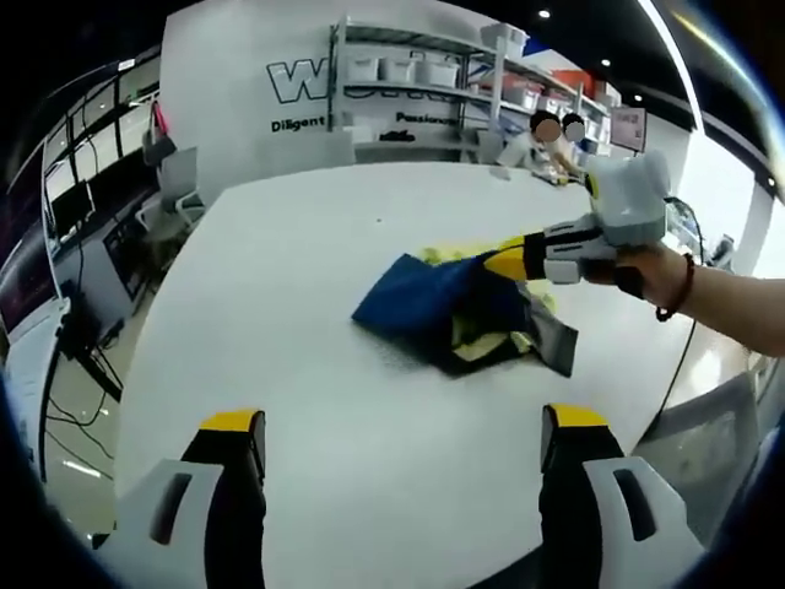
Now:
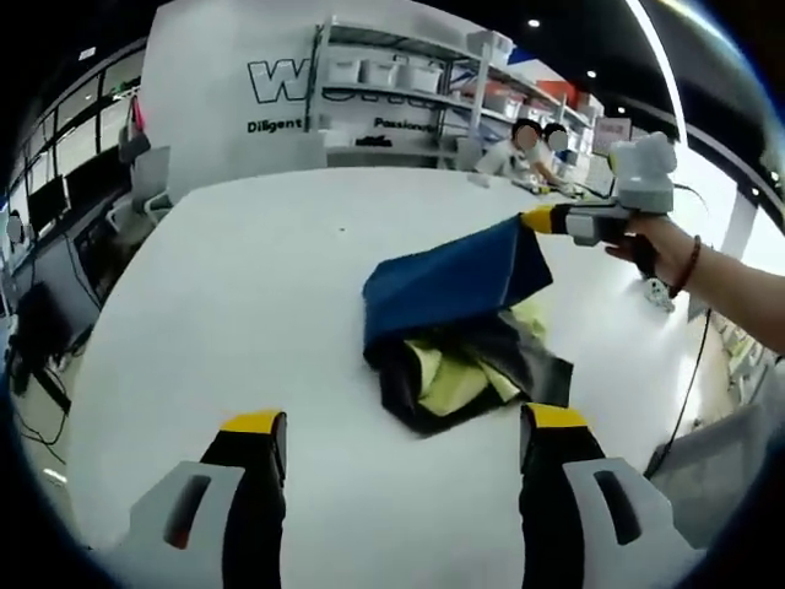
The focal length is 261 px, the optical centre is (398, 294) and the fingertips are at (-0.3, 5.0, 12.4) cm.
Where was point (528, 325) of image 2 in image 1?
[538, 297]
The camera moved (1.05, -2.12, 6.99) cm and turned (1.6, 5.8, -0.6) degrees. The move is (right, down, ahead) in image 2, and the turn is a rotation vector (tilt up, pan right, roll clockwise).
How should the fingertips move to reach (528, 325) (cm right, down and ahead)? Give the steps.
In image 1: (538, 297)
Lens distortion: too large to triangulate
Estimated depth ≈ 29.5 cm
Right of the camera ≈ 16.1 cm
Down from the camera ≈ 3.9 cm
Offset = (right, down, depth) - fingertips = (16.1, 3.9, 29.5) - (-0.3, 5.0, 12.4) = (16.4, -1.1, 17.1) cm
Between the fingers? no
